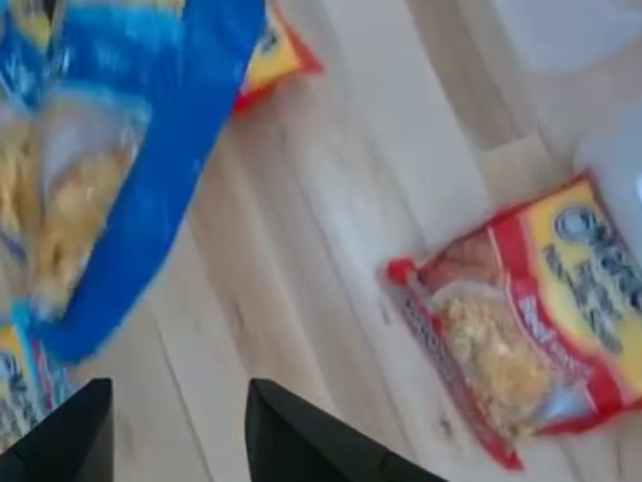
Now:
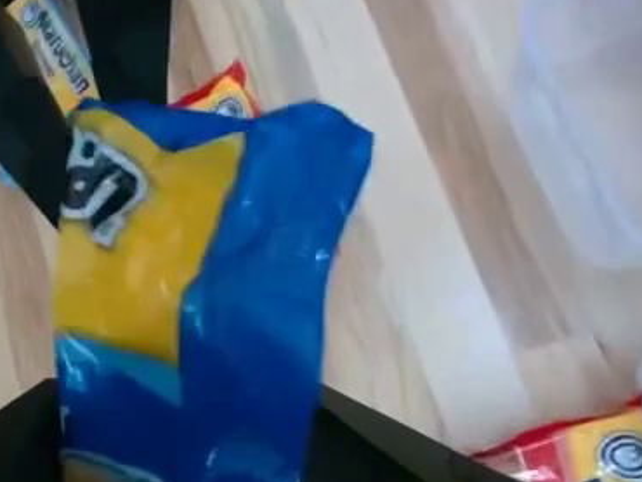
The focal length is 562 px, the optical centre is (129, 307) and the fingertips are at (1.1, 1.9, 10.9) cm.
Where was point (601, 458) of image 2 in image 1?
[555, 227]
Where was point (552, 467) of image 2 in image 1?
[516, 241]
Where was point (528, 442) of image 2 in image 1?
[498, 222]
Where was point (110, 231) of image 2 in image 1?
out of view
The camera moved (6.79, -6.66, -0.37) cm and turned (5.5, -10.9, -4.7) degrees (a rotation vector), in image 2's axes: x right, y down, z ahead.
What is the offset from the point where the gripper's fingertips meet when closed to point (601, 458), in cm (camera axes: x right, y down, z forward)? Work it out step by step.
In image 1: (555, 227)
Lens distortion: small
With the camera's turn undone = (555, 227) rotated by (-5.5, 10.9, 4.7) degrees = (755, 318)
Parallax in x = 755 − 601 = 154 px
Pixels from centre = 755 − 129 = 626 px
Depth = (focal length × move right − pixels from centre × move ahead) / parallax = (562 × 6.79 − 626 × (-0.37)) / 154 = (3815.98 − (-231.62)) / 154 = 4047.6 / 154 = 26.3 cm
Right of the camera ≈ 22.4 cm
Down from the camera ≈ 7.2 cm
From the fingertips = (right, down, depth) − fingertips = (22.4, 7.2, 26.3) − (1.1, 1.9, 10.9) = (21.3, 5.3, 15.4) cm
Between the fingers? no
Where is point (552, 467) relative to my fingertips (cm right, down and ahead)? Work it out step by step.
In image 1: (516, 241)
Lens distortion: small
With the camera's turn undone = (516, 241) rotated by (-5.5, 10.9, 4.7) degrees = (700, 331)
Parallax in x = 700 − 552 = 148 px
Pixels from centre = 700 − 129 = 571 px
Depth = (focal length × move right − pixels from centre × move ahead) / parallax = (562 × 6.79 − 571 × (-0.37)) / 148 = (3815.98 − (-211.27)) / 148 = 4027.25 / 148 = 27.2 cm
Right of the camera ≈ 20.8 cm
Down from the camera ≈ 7.9 cm
From the fingertips = (right, down, depth) − fingertips = (20.8, 7.9, 27.2) − (1.1, 1.9, 10.9) = (19.7, 6.0, 16.3) cm
Between the fingers? no
